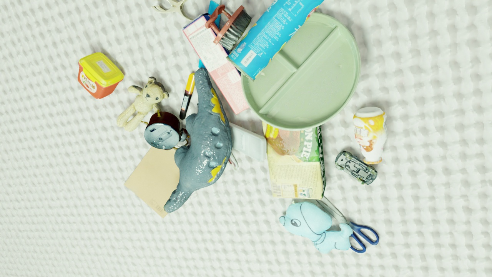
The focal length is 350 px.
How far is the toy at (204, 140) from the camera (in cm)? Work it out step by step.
Edges: (206, 69), (169, 212)
Physical span across the line of sight ≈ 33.4 cm
Span in pixels = √((206 − 169)² + (212 − 69)²) = 148 px
Distance from the camera = focal length × physical span ÷ span in pixels = 350 × 33.4 ÷ 148 = 79.0 cm
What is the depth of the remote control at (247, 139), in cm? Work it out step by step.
Edges: (229, 122), (264, 160)
Physical span across the line of sight ≈ 11.3 cm
Span in pixels = √((264 − 229)² + (160 − 122)²) = 52 px
Distance from the camera = focal length × physical span ÷ span in pixels = 350 × 11.3 ÷ 52 = 76.1 cm
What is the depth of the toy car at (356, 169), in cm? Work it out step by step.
Edges: (336, 156), (374, 180)
Physical span across the line of sight ≈ 9.4 cm
Span in pixels = √((374 − 336)² + (180 − 156)²) = 45 px
Distance from the camera = focal length × physical span ÷ span in pixels = 350 × 9.4 ÷ 45 = 73.1 cm
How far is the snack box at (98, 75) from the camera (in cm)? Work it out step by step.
Edges: (81, 58), (113, 90)
Physical span across the line of sight ≈ 11.2 cm
Span in pixels = √((113 − 81)² + (90 − 58)²) = 45 px
Distance from the camera = focal length × physical span ÷ span in pixels = 350 × 11.2 ÷ 45 = 87.1 cm
